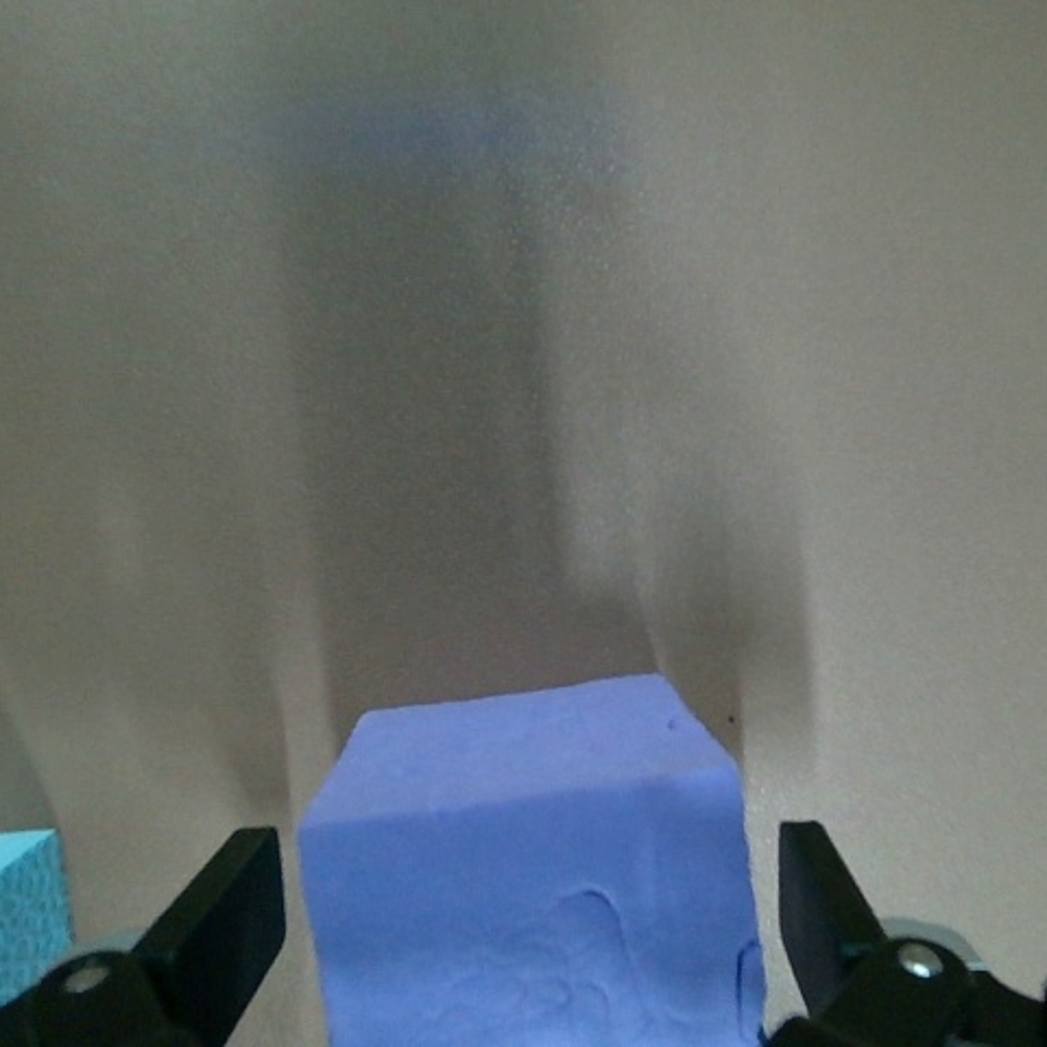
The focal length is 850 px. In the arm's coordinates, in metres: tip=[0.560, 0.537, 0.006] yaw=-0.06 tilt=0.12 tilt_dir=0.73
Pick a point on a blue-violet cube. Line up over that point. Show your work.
Blue-violet cube: at (531, 873)
Going straight down, the gripper lands at: (532, 834)
Offset right in the picture ≈ -0.001 m
Offset up in the picture ≈ 0.015 m (as if seen from straight overhead; perspective puts the point's pixel below the landing spot)
Picture right, in the arm's axes = (cos(yaw), sin(yaw)) = (cos(-0.06), sin(-0.06)) = (0.998, -0.060)
Picture up, in the arm's axes = (-sin(yaw), cos(yaw)) = (0.060, 0.998)
Move = offset right * picture right + offset up * picture up = -0.001 * (0.998, -0.060) + 0.015 * (0.060, 0.998) = (0.000, 0.015) m
Goal = tip + move = (0.560, 0.537) + (0.000, 0.015) = (0.560, 0.552) m
Distance to move = sqrt(0.000^2 + 0.015^2) = 0.015 m
Lined up before the move (within 0.02 m)? 0.015 < 0.02, so yes
